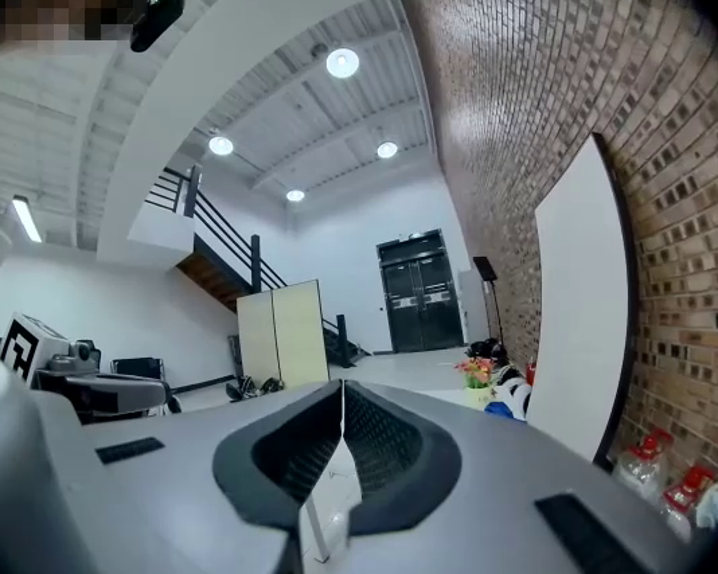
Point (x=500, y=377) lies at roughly 1.91 m from the camera.
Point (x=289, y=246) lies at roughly 6.97 m from the camera.
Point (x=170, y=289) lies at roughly 3.21 m from the camera.
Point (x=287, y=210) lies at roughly 7.25 m from the camera.
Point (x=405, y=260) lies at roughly 5.87 m from the camera.
